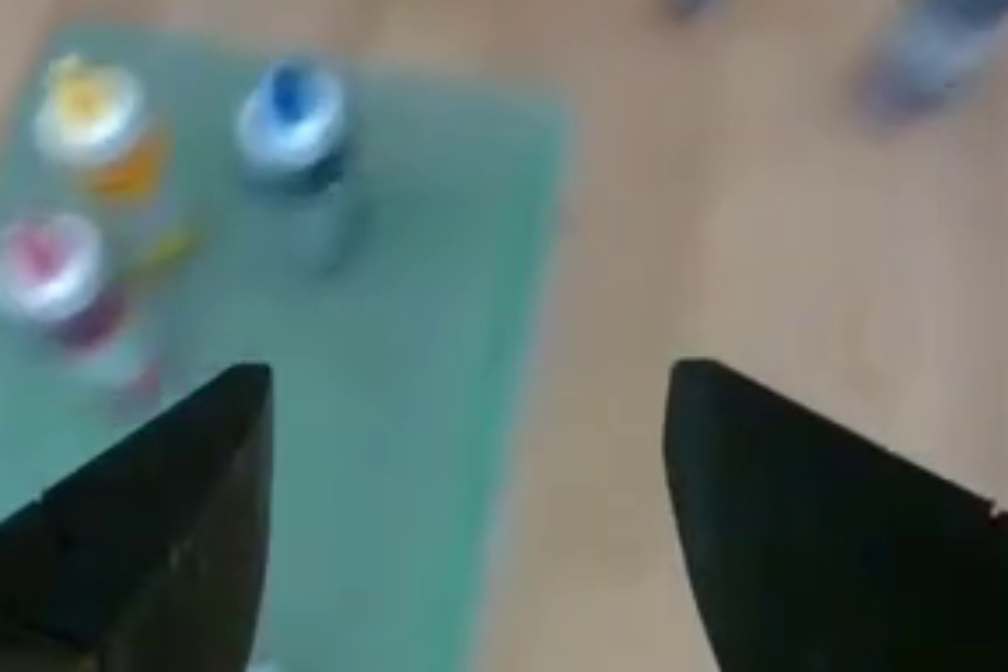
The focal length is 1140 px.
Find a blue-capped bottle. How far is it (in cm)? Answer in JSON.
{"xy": [295, 120], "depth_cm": 34.4}
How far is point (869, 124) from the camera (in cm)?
44.6
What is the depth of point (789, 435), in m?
0.088
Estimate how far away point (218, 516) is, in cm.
8.3
